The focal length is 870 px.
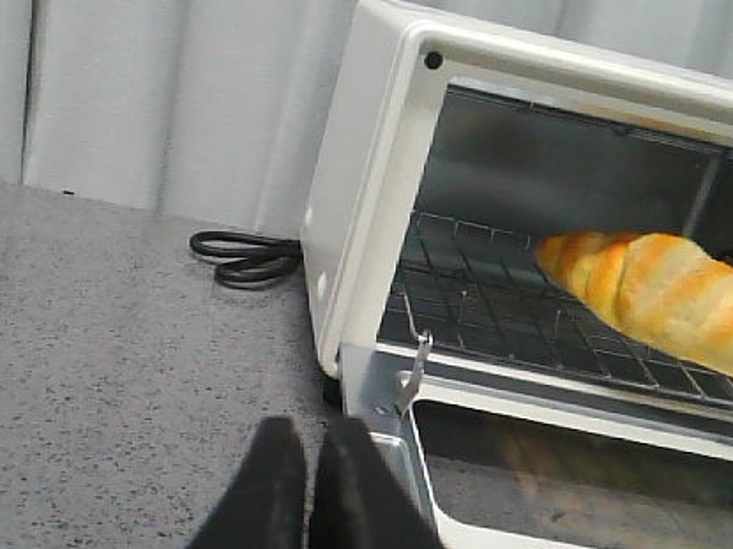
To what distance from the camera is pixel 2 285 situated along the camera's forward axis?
495 millimetres

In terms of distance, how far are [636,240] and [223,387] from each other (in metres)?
0.225

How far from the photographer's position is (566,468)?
18.23 inches

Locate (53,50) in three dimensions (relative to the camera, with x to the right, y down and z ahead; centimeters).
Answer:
(-23.2, -16.6, 62.9)

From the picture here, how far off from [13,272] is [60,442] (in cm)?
17.8

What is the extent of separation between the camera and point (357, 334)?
1.426 feet

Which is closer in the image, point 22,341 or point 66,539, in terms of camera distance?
point 66,539

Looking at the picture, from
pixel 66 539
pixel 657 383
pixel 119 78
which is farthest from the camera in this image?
pixel 119 78

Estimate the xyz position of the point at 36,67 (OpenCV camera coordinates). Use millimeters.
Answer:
(-248, -155, 637)

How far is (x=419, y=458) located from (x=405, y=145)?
13.8cm

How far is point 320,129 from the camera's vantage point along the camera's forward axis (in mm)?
677

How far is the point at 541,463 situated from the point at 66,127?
1.396 feet

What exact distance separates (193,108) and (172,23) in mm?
67

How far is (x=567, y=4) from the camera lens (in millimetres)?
715

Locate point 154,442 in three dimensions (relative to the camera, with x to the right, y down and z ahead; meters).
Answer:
(-0.096, 0.076, 0.392)

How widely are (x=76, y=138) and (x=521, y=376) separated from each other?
1.289ft

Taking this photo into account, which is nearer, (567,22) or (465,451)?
(465,451)

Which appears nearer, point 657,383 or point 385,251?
point 385,251

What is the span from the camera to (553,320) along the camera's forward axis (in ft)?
1.945

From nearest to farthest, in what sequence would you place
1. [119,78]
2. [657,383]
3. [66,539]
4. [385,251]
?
[66,539]
[385,251]
[657,383]
[119,78]

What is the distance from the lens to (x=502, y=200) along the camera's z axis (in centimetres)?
67.7

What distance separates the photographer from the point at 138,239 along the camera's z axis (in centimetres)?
61.4

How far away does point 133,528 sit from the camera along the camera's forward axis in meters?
0.336
